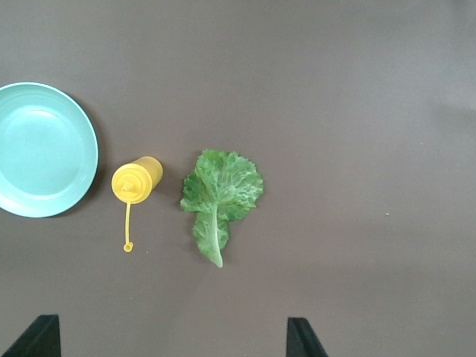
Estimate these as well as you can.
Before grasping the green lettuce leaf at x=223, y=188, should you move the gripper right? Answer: yes
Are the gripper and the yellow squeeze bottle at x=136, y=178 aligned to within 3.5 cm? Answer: no
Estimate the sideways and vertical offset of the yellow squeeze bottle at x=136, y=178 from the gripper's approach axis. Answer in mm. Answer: left 63 mm, up 34 mm
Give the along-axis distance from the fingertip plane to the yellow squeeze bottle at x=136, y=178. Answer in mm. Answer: 291 mm
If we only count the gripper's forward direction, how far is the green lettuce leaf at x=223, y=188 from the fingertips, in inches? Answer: 16.4 in
